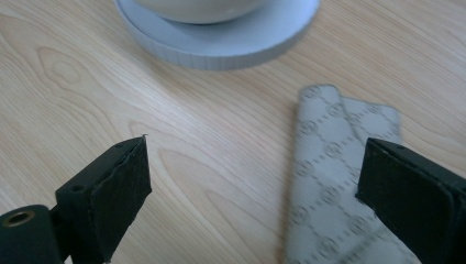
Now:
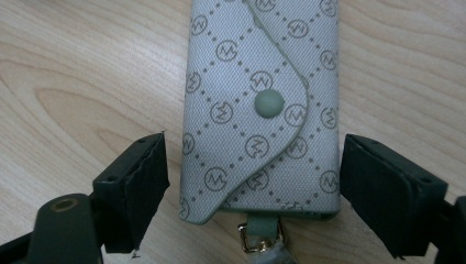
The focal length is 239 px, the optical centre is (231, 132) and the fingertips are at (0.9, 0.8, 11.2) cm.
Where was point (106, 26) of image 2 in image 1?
[222, 111]
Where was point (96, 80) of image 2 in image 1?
[209, 150]
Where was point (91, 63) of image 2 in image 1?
[207, 135]
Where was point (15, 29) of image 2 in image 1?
[150, 100]
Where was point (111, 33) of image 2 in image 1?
[225, 116]
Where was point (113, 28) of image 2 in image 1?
[228, 113]
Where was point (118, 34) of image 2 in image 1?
[230, 118]
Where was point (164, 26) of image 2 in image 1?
[267, 119]
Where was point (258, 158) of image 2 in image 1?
[360, 236]
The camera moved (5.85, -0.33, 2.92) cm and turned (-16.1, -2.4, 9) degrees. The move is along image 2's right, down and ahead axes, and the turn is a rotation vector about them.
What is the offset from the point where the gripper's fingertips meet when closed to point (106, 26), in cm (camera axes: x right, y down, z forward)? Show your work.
Same point in image 1: (222, 111)
Lens distortion: small
With the camera's turn undone = (222, 111) rotated by (16.1, 2.4, -9) degrees = (223, 41)
Shift in x = 223 - 106 = 117 px
Pixels from centre = 223 - 231 = -8 px
Depth = (focal length * move right - pixels from centre * move ahead) / shift = (239 * 5.85 - (-8) * 2.92) / 117 = (1398.15 - (-23.36)) / 117 = 1421.51 / 117 = 12.1 cm
Right of the camera = (x - centre x) * depth / focal length = (106 - 231) * 12.1 / 239 = -6.3 cm
Down from the camera = (y - centre y) * depth / focal length = (26 - 132) * 12.1 / 239 = -5.4 cm
Offset = (right, down, depth) - fingertips = (-6.3, -5.4, 12.1) - (0.9, 0.8, 11.2) = (-7.2, -6.2, 0.9) cm
Between the fingers? no
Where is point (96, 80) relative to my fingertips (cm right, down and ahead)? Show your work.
Same point in image 1: (209, 150)
Lens distortion: small
With the camera's turn undone = (209, 150) rotated by (16.1, 2.4, -9) degrees = (217, 85)
Shift in x = 217 - 96 = 121 px
Pixels from centre = 217 - 231 = -14 px
Depth = (focal length * move right - pixels from centre * move ahead) / shift = (239 * 5.85 - (-14) * 2.92) / 121 = (1398.15 - (-40.88)) / 121 = 1439.03 / 121 = 11.9 cm
Right of the camera = (x - centre x) * depth / focal length = (96 - 231) * 11.9 / 239 = -6.7 cm
Down from the camera = (y - centre y) * depth / focal length = (80 - 132) * 11.9 / 239 = -2.6 cm
Offset = (right, down, depth) - fingertips = (-6.7, -2.6, 11.9) - (0.9, 0.8, 11.2) = (-7.6, -3.4, 0.7) cm
Between the fingers? no
